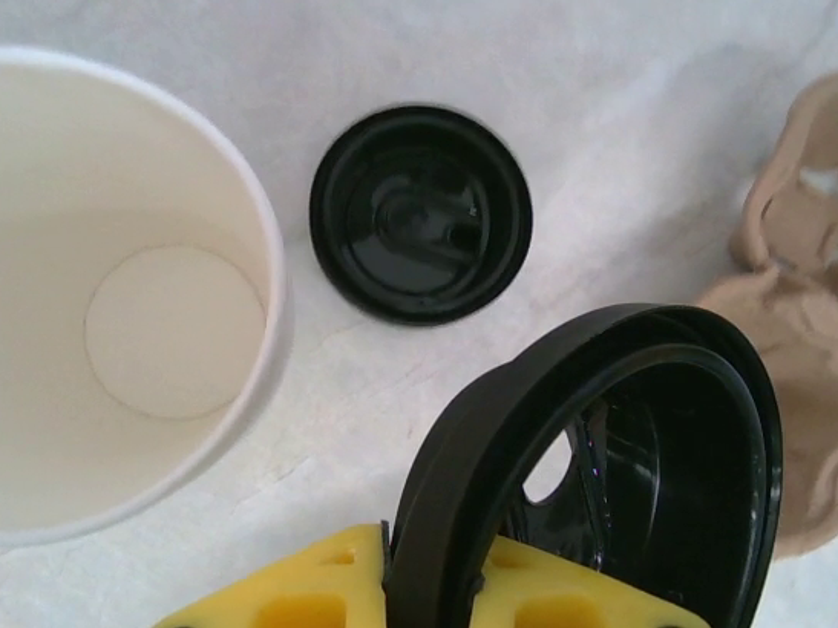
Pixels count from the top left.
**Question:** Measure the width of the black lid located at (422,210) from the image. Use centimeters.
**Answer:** 8.9

